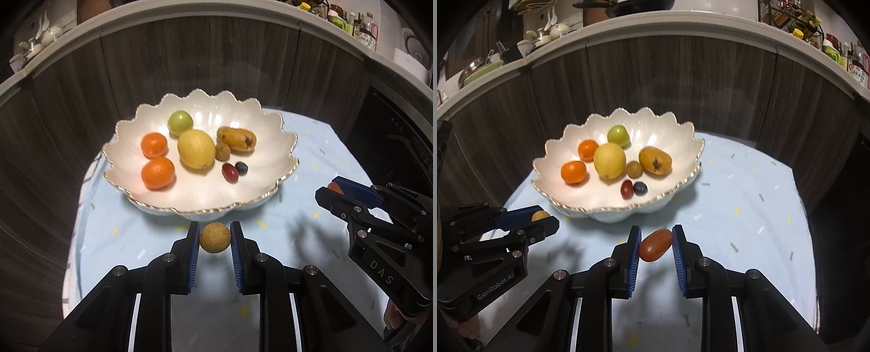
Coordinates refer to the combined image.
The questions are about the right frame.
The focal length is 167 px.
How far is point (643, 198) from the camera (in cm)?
24.6
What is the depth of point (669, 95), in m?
0.458
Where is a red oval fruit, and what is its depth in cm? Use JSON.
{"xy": [656, 245], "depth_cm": 10.6}
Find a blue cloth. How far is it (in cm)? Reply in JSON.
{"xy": [748, 216], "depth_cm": 22.0}
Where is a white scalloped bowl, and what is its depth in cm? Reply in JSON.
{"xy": [669, 135], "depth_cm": 31.9}
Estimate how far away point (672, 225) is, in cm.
22.1
